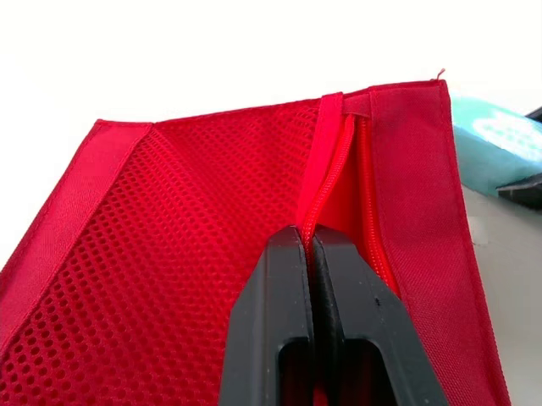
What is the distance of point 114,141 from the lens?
16.7 centimetres

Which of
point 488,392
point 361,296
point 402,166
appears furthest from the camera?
point 402,166

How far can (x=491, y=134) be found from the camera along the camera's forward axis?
0.168 m

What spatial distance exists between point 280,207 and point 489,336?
7.3 centimetres

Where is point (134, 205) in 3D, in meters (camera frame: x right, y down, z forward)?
(-0.057, 0.000, 0.137)

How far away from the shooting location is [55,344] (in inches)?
4.08

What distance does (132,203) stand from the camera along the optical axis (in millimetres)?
137

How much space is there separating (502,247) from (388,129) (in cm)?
9.0

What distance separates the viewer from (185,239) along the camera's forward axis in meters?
0.120

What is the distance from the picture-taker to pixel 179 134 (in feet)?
0.517

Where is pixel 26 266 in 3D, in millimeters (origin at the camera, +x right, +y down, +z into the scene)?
(-95, 24, 127)

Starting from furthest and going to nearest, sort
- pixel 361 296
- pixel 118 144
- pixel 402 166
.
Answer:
pixel 118 144
pixel 402 166
pixel 361 296

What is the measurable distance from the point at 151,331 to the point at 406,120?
11.3 centimetres

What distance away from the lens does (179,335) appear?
10.0 centimetres

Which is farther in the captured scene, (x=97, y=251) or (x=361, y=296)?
(x=97, y=251)

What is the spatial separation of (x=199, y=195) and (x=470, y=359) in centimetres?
10.3

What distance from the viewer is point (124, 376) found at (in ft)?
0.315

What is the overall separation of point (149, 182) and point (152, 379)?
0.080 m

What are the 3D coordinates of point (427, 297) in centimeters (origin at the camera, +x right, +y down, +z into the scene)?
(4.5, 2.7, 9.6)

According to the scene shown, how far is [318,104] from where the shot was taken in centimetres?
13.4

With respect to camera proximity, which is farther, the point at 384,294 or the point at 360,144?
the point at 360,144

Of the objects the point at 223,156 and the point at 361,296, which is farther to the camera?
the point at 223,156

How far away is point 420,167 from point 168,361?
0.103 meters
